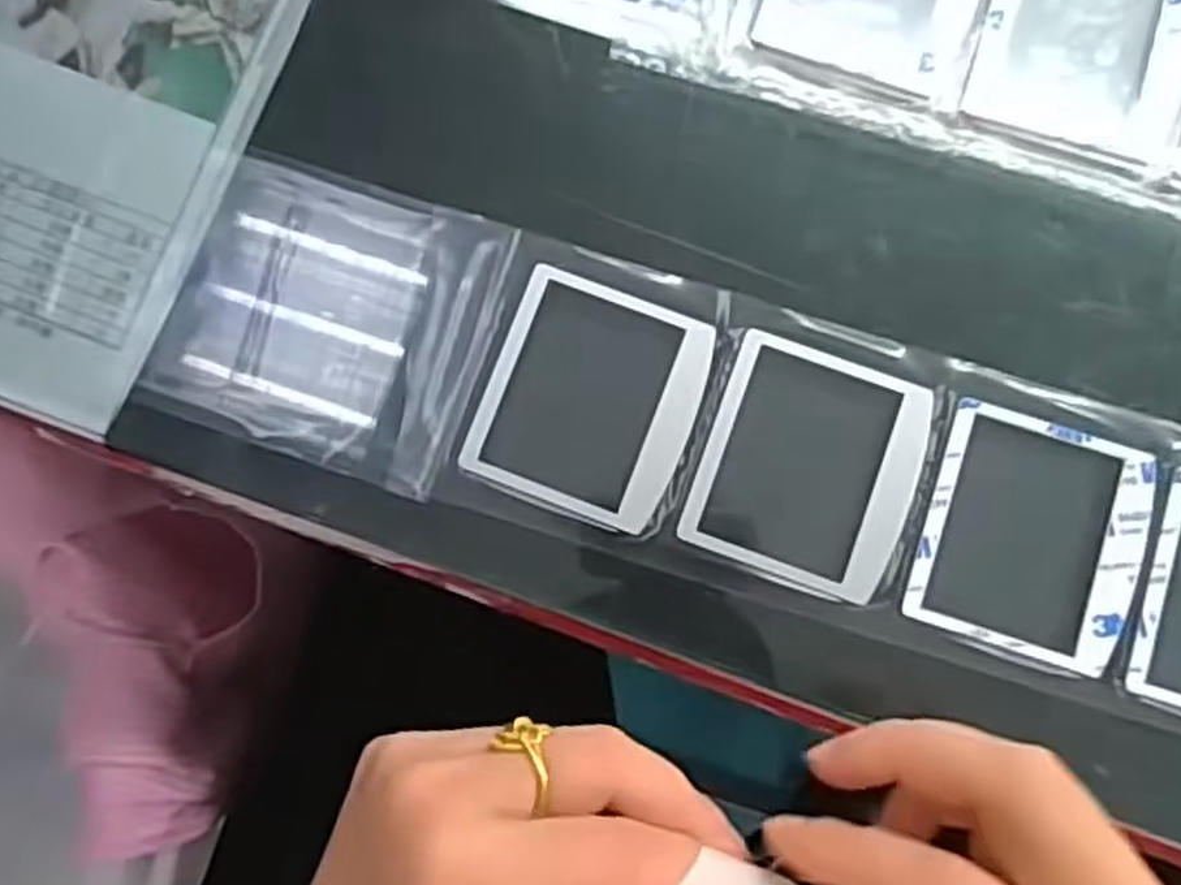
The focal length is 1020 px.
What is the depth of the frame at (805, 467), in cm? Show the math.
Edge pixels: (848, 359), (772, 581)
True size ≈ 6.9 cm
Size in pixels = sqrt((848 - 772)^2 + (581 - 359)^2) = 235 px
Distance = focal length * true size / size in pixels = 1020 * 6.9 / 235 = 29.9 cm
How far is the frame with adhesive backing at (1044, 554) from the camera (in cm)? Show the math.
Edge pixels: (1070, 427), (1004, 652)
True size ≈ 6.7 cm
Size in pixels = sqrt((1070 - 1004)^2 + (652 - 427)^2) = 234 px
Distance = focal length * true size / size in pixels = 1020 * 6.7 / 234 = 29.2 cm
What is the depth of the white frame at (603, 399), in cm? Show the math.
Edge pixels: (631, 294), (550, 510)
True size ≈ 6.8 cm
Size in pixels = sqrt((631 - 550)^2 + (510 - 294)^2) = 231 px
Distance = focal length * true size / size in pixels = 1020 * 6.8 / 231 = 30.0 cm
